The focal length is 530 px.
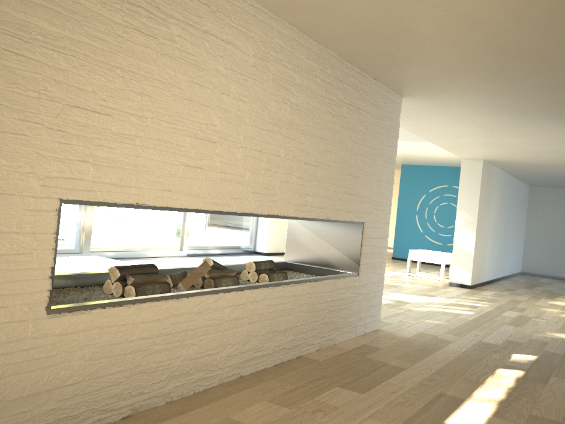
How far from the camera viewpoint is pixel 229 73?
2.57 metres

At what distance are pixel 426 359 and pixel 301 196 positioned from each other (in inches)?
57.1

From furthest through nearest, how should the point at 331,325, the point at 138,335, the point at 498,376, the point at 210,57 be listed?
the point at 331,325, the point at 498,376, the point at 210,57, the point at 138,335

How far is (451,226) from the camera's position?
37.7ft

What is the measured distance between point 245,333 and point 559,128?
152 inches

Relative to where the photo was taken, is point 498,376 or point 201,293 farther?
point 498,376

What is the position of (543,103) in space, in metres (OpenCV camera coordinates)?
(2.05, -0.85, 4.14)

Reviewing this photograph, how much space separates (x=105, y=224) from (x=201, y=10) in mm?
5273

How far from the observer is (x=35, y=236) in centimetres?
181

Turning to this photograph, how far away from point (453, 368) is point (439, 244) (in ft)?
27.9

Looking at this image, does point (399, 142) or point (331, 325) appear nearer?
point (331, 325)

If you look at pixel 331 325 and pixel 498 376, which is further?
pixel 331 325

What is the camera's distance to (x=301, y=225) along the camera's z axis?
4332 millimetres

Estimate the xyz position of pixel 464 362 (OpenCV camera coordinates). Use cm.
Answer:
(125, 103, 364)

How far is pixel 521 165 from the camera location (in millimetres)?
8142

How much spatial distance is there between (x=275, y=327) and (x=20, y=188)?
5.72 ft

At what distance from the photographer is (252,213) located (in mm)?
2843

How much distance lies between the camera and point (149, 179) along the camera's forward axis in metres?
2.21

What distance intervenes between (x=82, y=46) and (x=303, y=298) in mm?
2041

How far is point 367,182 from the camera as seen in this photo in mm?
4012

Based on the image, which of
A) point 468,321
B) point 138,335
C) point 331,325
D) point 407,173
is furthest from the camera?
point 407,173

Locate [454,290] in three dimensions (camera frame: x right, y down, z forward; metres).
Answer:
(2.46, 1.12, 7.57)

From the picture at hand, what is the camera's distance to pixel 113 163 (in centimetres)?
205
